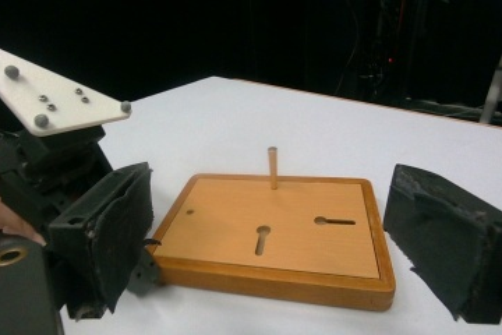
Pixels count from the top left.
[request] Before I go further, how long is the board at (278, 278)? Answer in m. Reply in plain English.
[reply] At full length, the board at (278, 278) measures close to 0.170 m.
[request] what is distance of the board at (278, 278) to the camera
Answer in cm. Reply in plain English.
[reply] In camera coordinates, the board at (278, 278) has a depth of 19.2 cm.
